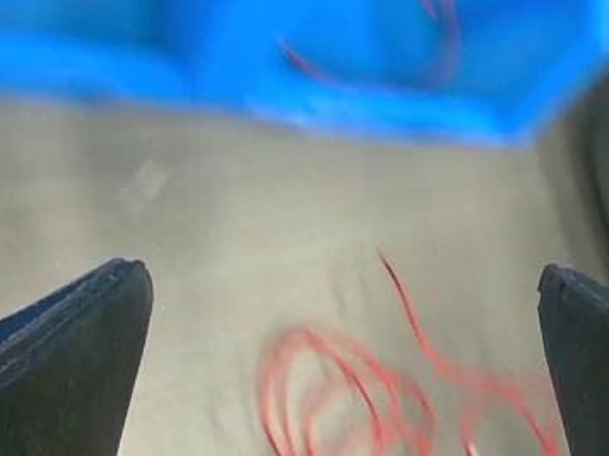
Question: Which has the larger depth value, the spot at (24,96) or the spot at (589,108)?
Answer: The spot at (589,108) is further away.

Question: whether the spot at (387,238) is farther from the viewer than the spot at (404,120)
Write 1 for yes and 0 for no.
Answer: 1

Question: the depth at the spot at (515,135)? Roughly is fine.
Answer: I'd estimate 313 mm.

